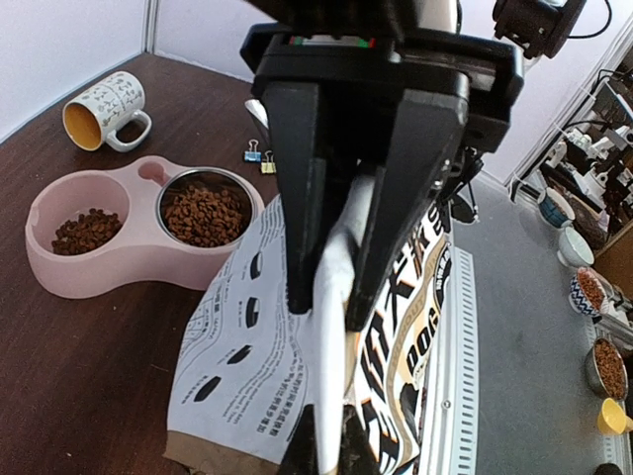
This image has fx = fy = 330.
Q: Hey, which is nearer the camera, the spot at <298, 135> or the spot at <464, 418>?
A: The spot at <298, 135>.
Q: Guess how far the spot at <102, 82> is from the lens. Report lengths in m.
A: 0.388 metres.
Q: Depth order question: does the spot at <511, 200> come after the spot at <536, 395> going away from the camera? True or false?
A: True.
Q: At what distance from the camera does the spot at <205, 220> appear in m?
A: 0.361 metres.
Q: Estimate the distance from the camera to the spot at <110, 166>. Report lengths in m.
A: 0.412 metres.
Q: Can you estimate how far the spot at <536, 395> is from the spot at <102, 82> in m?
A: 0.814 metres.
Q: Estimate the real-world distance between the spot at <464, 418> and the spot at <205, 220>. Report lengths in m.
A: 0.391 metres.
